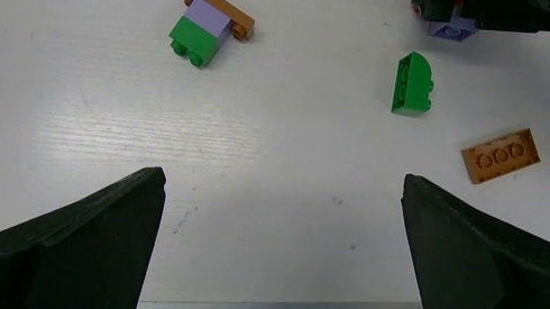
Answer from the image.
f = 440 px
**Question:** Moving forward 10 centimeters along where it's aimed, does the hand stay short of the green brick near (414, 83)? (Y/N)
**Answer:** Y

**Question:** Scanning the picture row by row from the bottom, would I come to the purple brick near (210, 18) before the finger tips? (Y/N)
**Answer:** N

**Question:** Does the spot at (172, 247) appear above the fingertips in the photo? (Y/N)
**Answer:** N

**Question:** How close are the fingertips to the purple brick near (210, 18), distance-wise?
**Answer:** ~22.4 centimeters

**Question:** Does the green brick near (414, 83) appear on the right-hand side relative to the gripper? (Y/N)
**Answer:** Y

